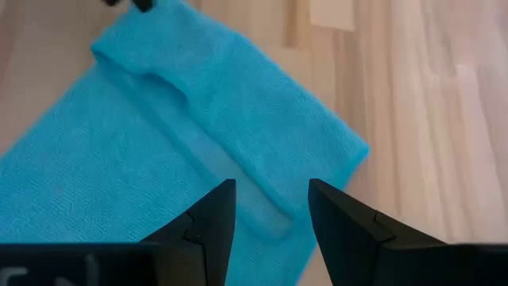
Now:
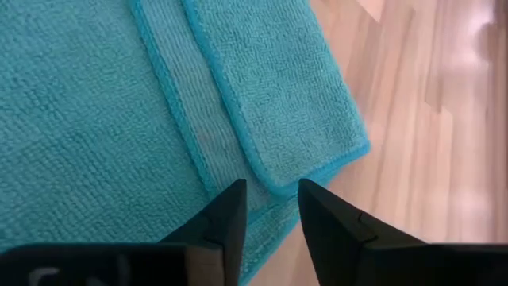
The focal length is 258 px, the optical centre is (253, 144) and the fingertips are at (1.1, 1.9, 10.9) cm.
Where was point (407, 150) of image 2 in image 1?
[422, 127]
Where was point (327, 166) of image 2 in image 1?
[333, 179]
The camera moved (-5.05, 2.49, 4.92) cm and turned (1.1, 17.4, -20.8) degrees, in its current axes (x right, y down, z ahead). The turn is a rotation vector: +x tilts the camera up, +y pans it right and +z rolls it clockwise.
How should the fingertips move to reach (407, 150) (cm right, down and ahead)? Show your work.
Match in image 1: (422, 127)
Lens distortion: small
Corrected for the turn = (422, 127) rotated by (-1.1, -17.4, 20.8) degrees = (323, 174)
Shift in x = 323 − 407 = -84 px
Pixels from centre = 323 − 253 = 70 px
Depth = (focal length × move right − pixels from centre × move ahead) / shift = (258 × (-5.05) − 70 × 4.92) / (-84) = (-1302.9 − 344.4) / (-84) = -1647.3 / (-84) = 19.6 cm
Right of the camera ≈ 11.9 cm
Down from the camera ≈ 0.5 cm
From the fingertips = (right, down, depth) − fingertips = (11.9, 0.5, 19.6) − (1.1, 1.9, 10.9) = (10.8, -1.4, 8.7) cm
Would closing now pinch that exact spot? no
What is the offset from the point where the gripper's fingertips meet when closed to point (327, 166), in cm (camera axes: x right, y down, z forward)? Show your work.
Match in image 1: (333, 179)
Lens distortion: small
Corrected for the turn = (333, 179) rotated by (-1.1, -17.4, 20.8) degrees = (236, 194)
Shift in x = 236 − 327 = -91 px
Pixels from centre = 236 − 253 = -17 px
Depth = (focal length × move right − pixels from centre × move ahead) / shift = (258 × (-5.05) − (-17) × 4.92) / (-91) = (-1302.9 − (-83.64)) / (-91) = -1219.26 / (-91) = 13.4 cm
Right of the camera = (x − centre x) × depth / focal length = (327 − 253) × 13.4 / 258 = 3.8 cm
Down from the camera = (y − centre y) × depth / focal length = (166 − 144) × 13.4 / 258 = 1.1 cm
From the fingertips = (right, down, depth) − fingertips = (3.8, 1.1, 13.4) − (1.1, 1.9, 10.9) = (2.7, -0.8, 2.5) cm
Would closing now pinch that exact spot? no
